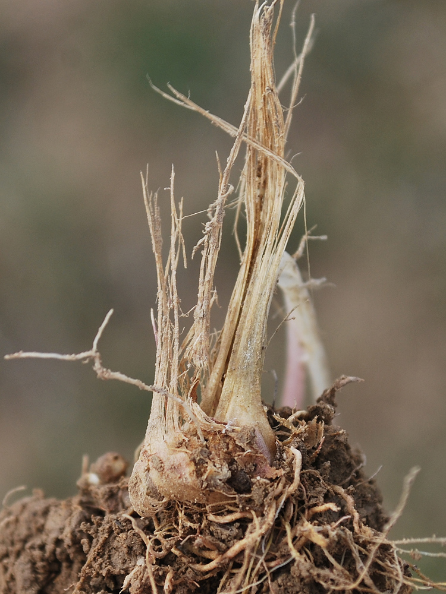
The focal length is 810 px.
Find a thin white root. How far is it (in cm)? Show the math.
Location: (109, 373)
Edges: (6, 355), (198, 421)
Size in the image = √((198 − 6)² + (421 − 355)²) = 203 px
True size ≈ 3.8 cm
Distance from the camera = focal length × true size ÷ size in the image = 810 × 3.8 ÷ 203 = 15.2 cm
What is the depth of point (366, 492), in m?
0.178
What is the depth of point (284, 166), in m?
0.165
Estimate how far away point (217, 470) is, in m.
0.155
